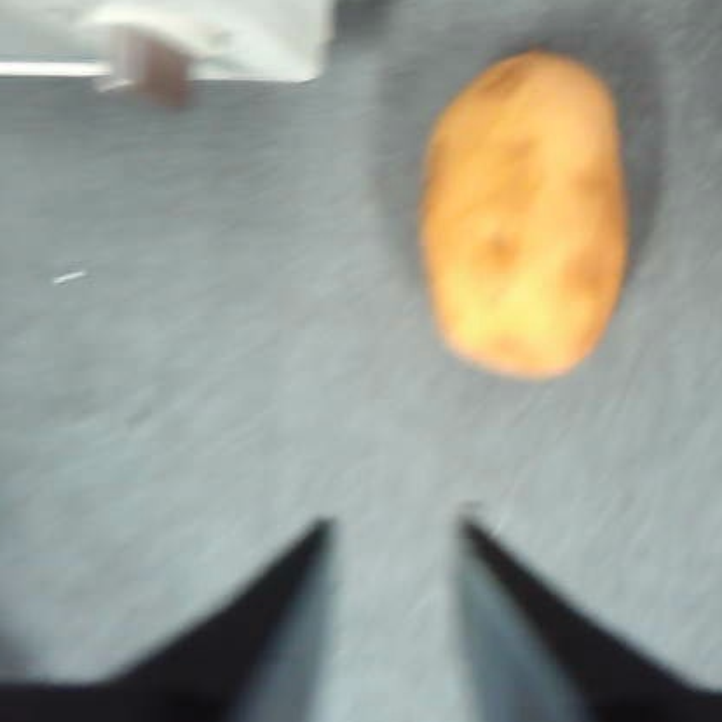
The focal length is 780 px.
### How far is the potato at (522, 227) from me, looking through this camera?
22 cm

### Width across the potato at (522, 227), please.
6 cm

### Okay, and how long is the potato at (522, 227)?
10 cm

